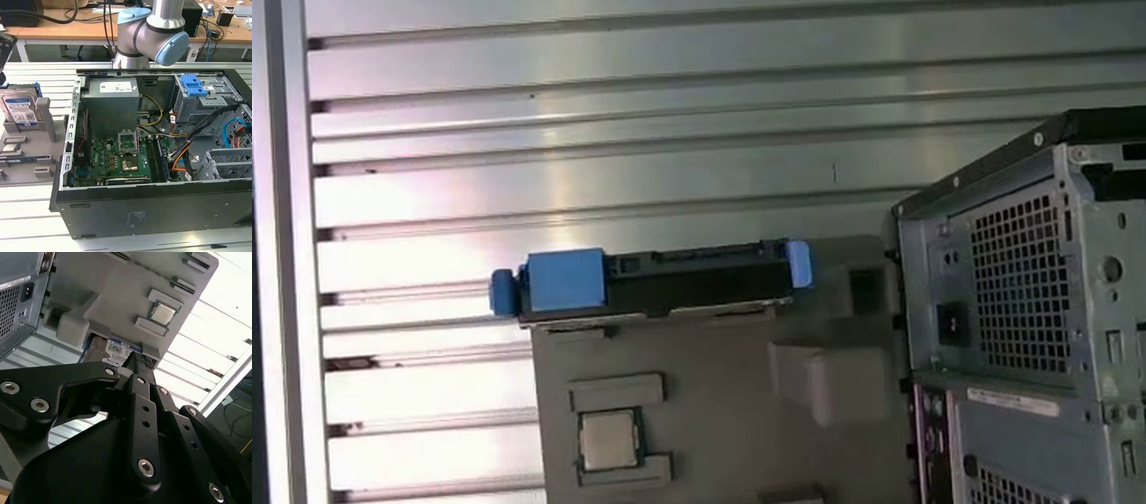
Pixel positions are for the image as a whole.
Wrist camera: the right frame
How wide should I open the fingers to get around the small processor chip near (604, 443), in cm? 3.5 cm
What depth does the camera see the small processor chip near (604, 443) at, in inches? 14.1 in
